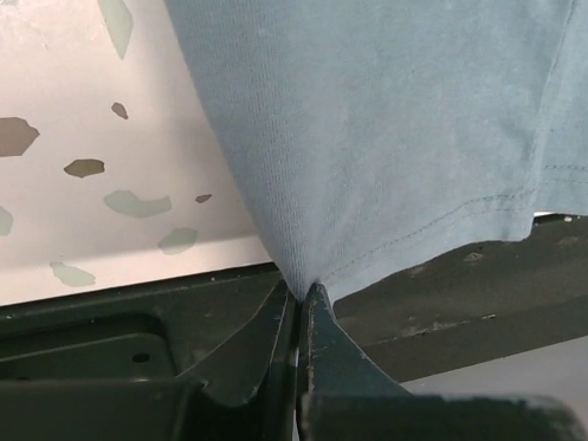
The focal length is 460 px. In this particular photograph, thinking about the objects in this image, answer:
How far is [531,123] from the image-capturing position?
15.7 cm

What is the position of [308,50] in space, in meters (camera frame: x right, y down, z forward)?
(0.004, -0.045, 0.120)

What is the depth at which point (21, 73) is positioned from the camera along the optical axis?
11.3 cm

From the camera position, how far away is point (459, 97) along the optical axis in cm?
14.4

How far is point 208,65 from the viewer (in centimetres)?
11.7

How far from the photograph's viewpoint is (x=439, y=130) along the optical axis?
0.493 feet

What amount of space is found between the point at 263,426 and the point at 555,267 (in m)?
0.217

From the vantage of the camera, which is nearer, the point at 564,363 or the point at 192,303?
the point at 192,303

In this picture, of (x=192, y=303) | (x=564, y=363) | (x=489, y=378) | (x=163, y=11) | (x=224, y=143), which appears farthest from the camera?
(x=564, y=363)

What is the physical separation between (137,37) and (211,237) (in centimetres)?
7.1

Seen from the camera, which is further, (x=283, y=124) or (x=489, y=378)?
(x=489, y=378)

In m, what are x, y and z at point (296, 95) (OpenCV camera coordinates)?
(0.001, -0.034, 0.126)

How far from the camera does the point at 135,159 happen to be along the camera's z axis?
0.136 meters

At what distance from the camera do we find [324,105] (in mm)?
132

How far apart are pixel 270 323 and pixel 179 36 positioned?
0.071 metres

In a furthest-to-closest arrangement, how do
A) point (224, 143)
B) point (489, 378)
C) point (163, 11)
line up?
point (489, 378), point (224, 143), point (163, 11)

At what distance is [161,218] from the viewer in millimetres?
152

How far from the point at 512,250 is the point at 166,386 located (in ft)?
0.671

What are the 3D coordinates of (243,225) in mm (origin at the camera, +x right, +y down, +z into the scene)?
(-17, 2, 162)

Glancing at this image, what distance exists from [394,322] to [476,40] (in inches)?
5.23

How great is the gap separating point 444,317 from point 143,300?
0.142 metres

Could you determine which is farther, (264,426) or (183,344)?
(183,344)

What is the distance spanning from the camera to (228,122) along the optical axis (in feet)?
0.420
